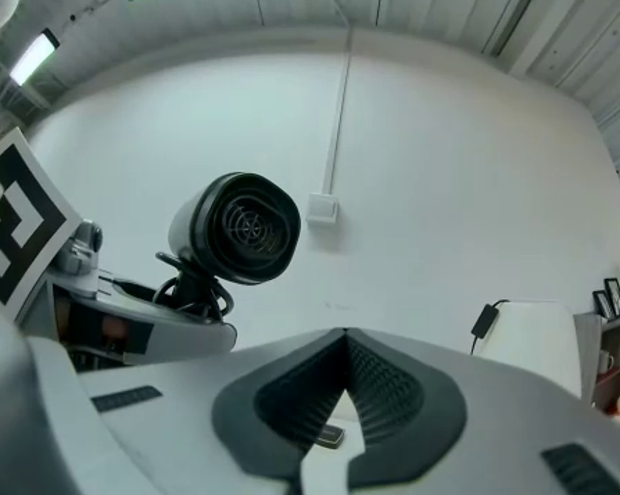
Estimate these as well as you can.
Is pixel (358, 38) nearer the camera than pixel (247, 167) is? No.
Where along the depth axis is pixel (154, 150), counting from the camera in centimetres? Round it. It's about 77 centimeters away.
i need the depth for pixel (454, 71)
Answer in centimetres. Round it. 68 centimeters from the camera.
